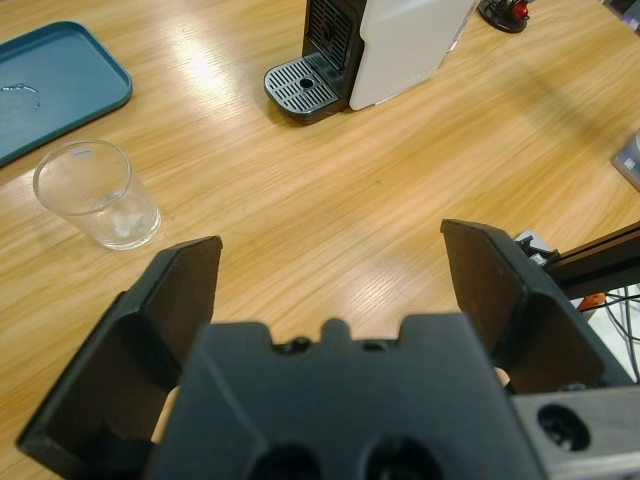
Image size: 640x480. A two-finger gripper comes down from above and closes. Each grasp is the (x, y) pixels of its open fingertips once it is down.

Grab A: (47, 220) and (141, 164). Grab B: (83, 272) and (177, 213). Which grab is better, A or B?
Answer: A

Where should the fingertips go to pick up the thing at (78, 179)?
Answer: [[49, 224], [141, 163]]

